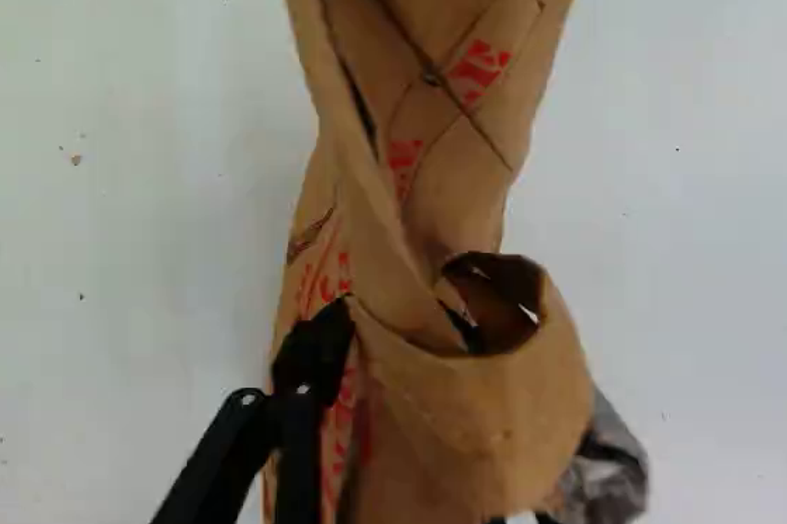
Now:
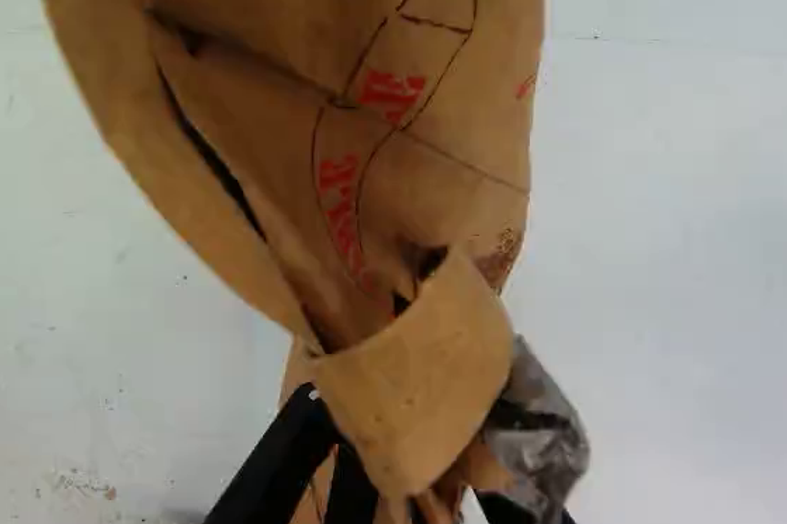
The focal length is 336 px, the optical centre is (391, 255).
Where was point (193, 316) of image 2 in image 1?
[98, 357]
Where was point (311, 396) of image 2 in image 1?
on the gripper
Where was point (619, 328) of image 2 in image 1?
[741, 371]
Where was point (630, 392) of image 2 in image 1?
[746, 460]
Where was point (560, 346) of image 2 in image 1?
[657, 399]
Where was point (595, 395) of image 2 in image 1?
[700, 467]
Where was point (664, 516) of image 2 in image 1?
out of view
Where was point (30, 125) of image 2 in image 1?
out of view
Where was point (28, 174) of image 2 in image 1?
out of view
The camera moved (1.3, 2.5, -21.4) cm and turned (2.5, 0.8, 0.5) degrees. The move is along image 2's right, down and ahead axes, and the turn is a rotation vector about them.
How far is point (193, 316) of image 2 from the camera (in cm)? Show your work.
Same point in image 1: (98, 357)
Lens distortion: small
With the camera's turn undone = (98, 357) rotated by (-2.5, -0.8, -0.5) degrees = (86, 377)
Shift in x = 86 − 193 = -107 px
Pixels from centre = 86 − 391 = -305 px
Depth = (focal length × move right − pixels from centre × move ahead) ÷ shift = (336 × 1.3 − (-305) × (-21.4)) ÷ (-107) = (436.8 − 6527) ÷ (-107) = -6090.2 ÷ (-107) = 56.9 cm
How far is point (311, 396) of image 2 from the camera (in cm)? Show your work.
Same point in image 1: it moves with the camera, so can't triangulate
Estimated depth ≈ 12.3 cm
